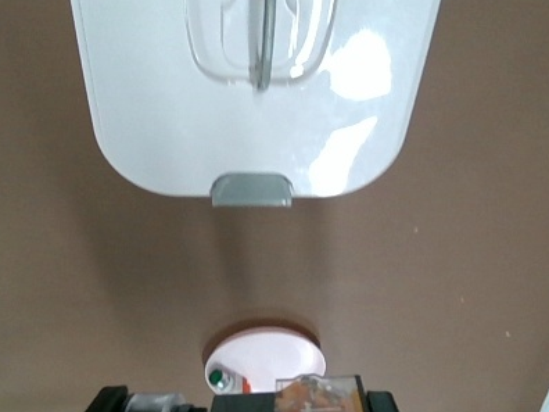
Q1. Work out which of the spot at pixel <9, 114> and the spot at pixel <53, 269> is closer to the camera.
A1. spot at pixel <9, 114>

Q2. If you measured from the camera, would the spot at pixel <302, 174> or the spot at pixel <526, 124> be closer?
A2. spot at pixel <302, 174>

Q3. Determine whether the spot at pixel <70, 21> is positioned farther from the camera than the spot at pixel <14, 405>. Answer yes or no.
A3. No

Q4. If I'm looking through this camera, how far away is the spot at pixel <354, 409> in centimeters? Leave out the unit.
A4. 13.3

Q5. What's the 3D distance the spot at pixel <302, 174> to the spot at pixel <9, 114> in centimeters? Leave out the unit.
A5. 31.4

